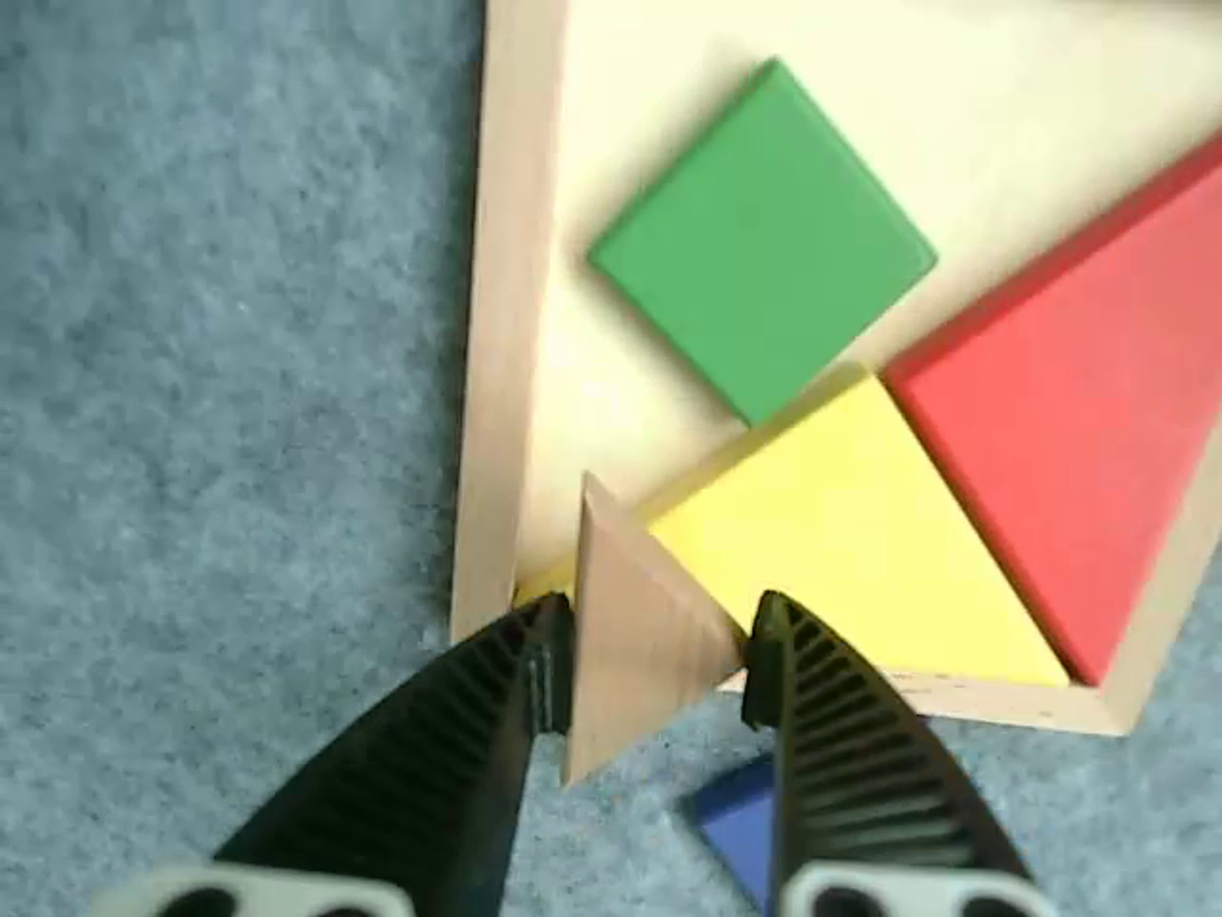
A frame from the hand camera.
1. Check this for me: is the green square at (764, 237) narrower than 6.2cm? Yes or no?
Yes.
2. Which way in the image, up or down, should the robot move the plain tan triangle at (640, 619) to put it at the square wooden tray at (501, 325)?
Up.
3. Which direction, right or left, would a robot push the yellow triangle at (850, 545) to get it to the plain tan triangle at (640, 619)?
Left.
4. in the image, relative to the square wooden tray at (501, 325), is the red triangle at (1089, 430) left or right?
Right.
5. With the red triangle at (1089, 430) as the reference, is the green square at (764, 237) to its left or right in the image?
Left.
